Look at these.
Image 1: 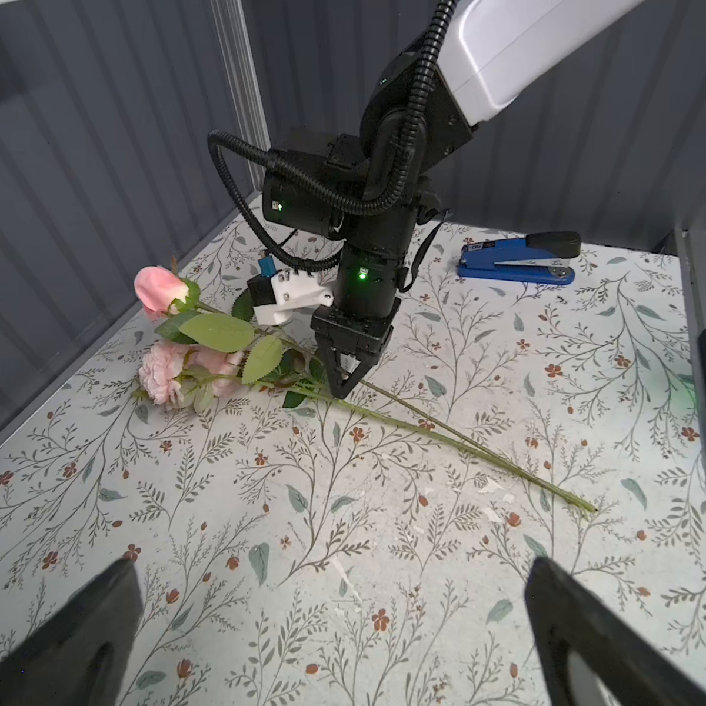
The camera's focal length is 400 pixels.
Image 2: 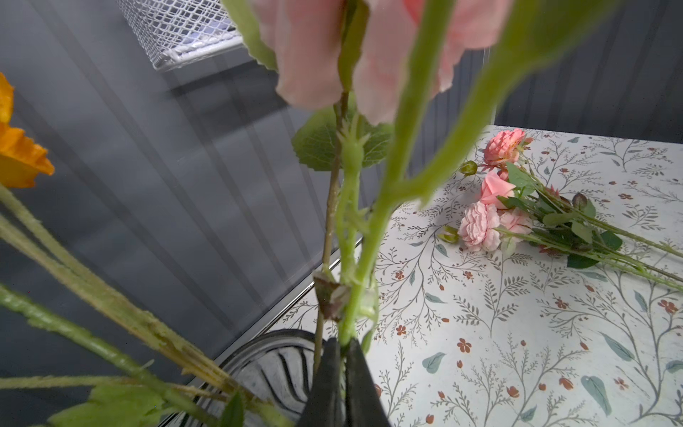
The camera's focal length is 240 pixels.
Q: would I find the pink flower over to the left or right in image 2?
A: Right.
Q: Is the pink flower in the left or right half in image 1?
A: Left.
